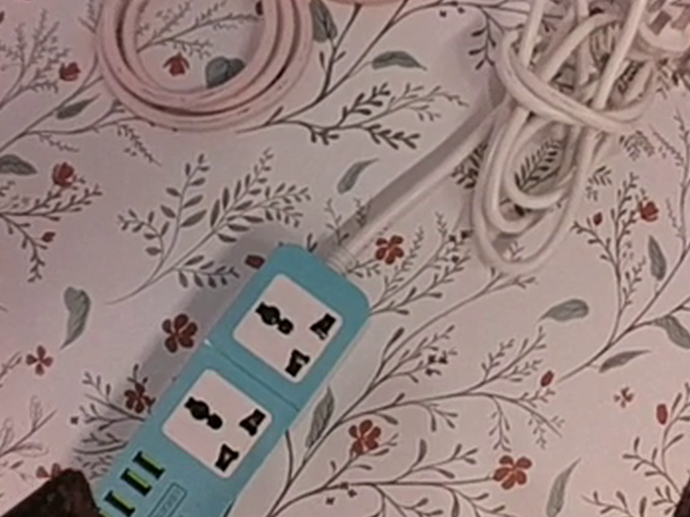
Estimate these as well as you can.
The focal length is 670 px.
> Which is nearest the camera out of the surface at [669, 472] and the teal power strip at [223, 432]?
It's the teal power strip at [223, 432].
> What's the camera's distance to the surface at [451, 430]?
It's 30.9 cm away.
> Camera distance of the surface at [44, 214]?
30.1 cm.
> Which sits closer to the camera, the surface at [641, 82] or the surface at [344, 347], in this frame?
The surface at [344, 347], it seems.
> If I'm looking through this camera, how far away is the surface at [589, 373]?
The surface at [589, 373] sits about 32.1 cm away.
